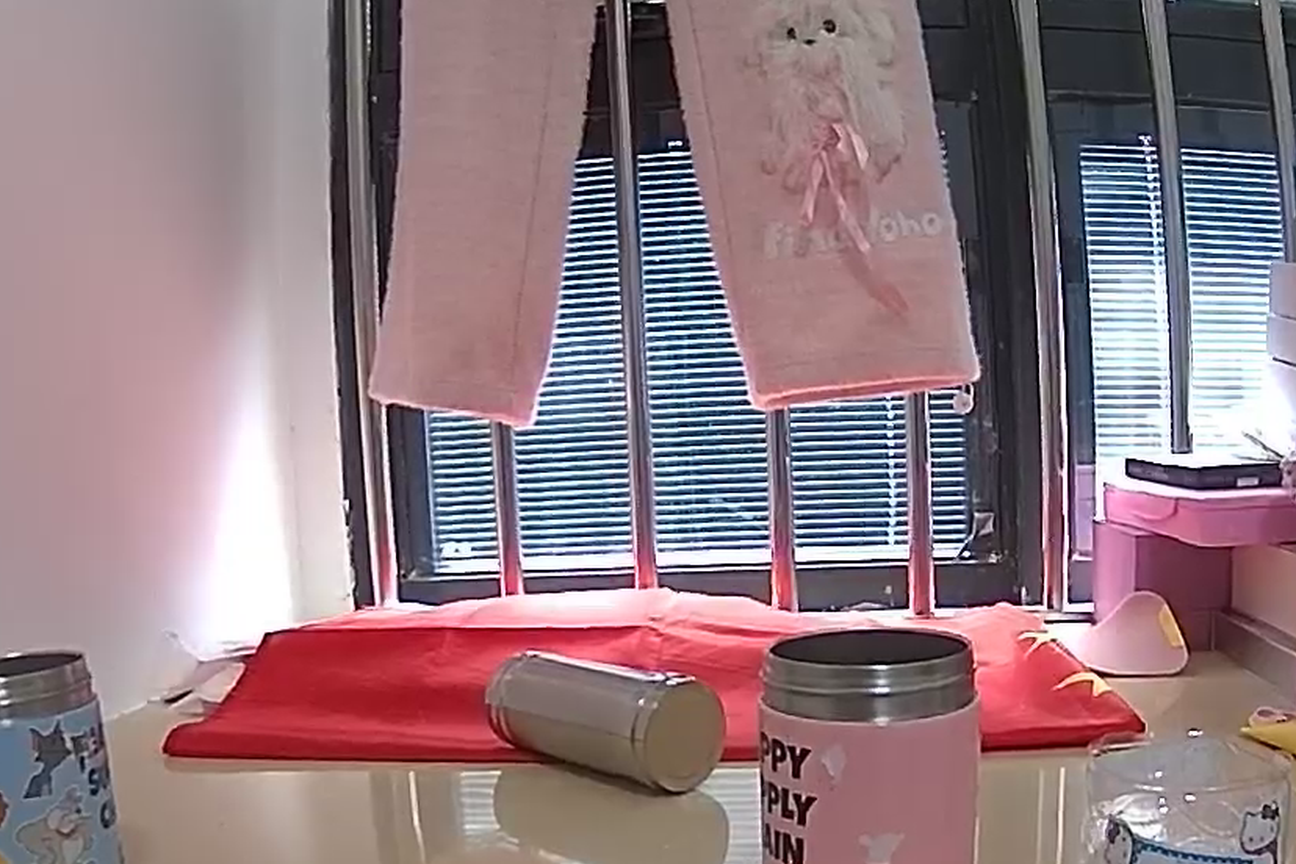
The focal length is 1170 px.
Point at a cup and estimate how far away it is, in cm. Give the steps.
Location: (871, 716)
Edge pixels: (761, 798), (977, 798)
Apparent size = 977 − 761 = 216 px
Physical size ≈ 7.8 cm
Distance = focal length × physical size ÷ apparent size = 1170 × 7.8 ÷ 216 = 42.2 cm
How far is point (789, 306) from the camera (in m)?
0.973
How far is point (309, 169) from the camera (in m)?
1.176
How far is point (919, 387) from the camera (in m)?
0.967
